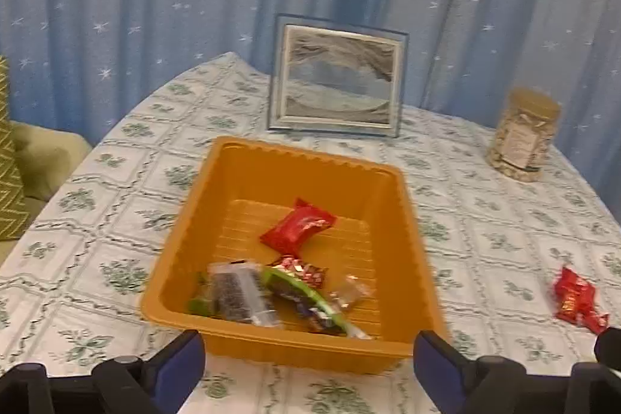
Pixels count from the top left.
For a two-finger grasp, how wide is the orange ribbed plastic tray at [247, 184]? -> ~0.210 meters
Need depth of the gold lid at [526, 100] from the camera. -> ~0.639 meters
